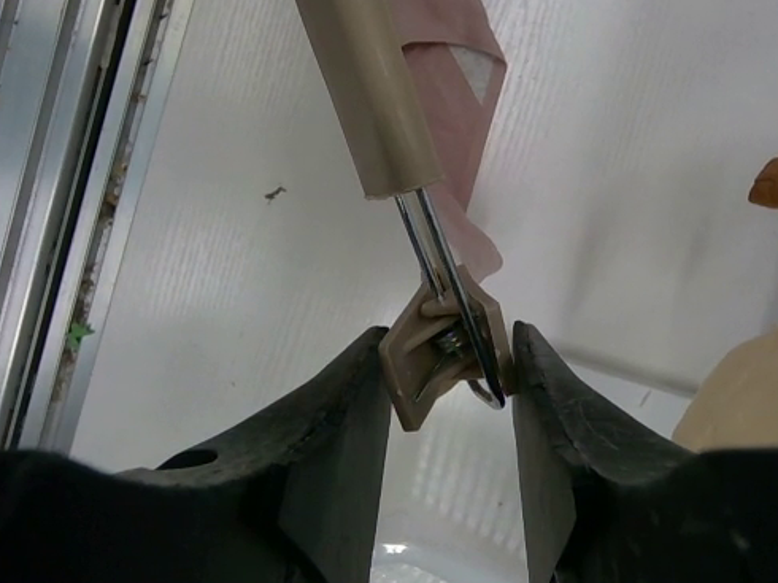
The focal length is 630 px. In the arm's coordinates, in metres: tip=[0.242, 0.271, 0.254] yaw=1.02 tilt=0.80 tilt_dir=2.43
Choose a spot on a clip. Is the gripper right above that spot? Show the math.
Clip: at (442, 348)
Where the gripper would land: (452, 336)
Offset right in the image: about -0.003 m
Offset up in the image: about -0.002 m
Image right, in the arm's axes = (cos(yaw), sin(yaw)) = (cos(1.02), sin(1.02)) = (0.523, 0.852)
Image up, in the arm's axes = (-sin(yaw), cos(yaw)) = (-0.852, 0.523)
Move = offset right * image right + offset up * image up = -0.003 * (0.523, 0.852) + (-0.002) * (-0.852, 0.523) = (0.000, -0.004) m
Target = tip + move = (0.242, 0.271) + (0.000, -0.004) = (0.242, 0.267) m
Length of the move = sqrt(0.000^2 + (-0.004)^2) = 0.004 m
Lined up (within 0.02 m)? 0.004 < 0.02, so yes
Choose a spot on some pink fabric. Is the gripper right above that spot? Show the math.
Pink fabric: at (432, 13)
Where the gripper would land: (452, 336)
Offset right in the image: about 0.019 m (measured in the arm's xy plane; from this camera angle, the point appears left of the landing spot)
Offset up in the image: about 0.139 m
Image right, in the arm's axes = (cos(yaw), sin(yaw)) = (cos(1.02), sin(1.02)) = (0.523, 0.852)
Image up, in the arm's axes = (-sin(yaw), cos(yaw)) = (-0.852, 0.523)
Move = offset right * image right + offset up * image up = 0.019 * (0.523, 0.852) + 0.139 * (-0.852, 0.523) = (-0.108, 0.089) m
Target = tip + move = (0.242, 0.271) + (-0.108, 0.089) = (0.134, 0.360) m
Length of the move = sqrt((-0.108)^2 + 0.089^2) = 0.140 m
Lined up (within 0.02 m)? 0.140 >= 0.02, so no
